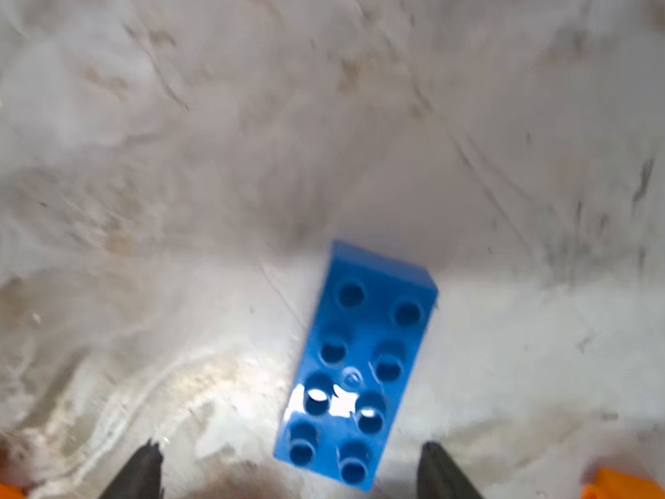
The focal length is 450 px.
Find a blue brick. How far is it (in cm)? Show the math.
Location: (377, 293)
Opposite edges: (304, 350), (406, 384)
Size in the image = √((406 − 304)² + (384 − 350)²) = 108 px
Real size ≈ 3.0 cm
Distance = focal length × real size / size in the image = 450 × 3.0 / 108 = 12.5 cm
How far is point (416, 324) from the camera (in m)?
0.124
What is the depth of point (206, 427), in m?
0.161
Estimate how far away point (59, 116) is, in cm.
14.8
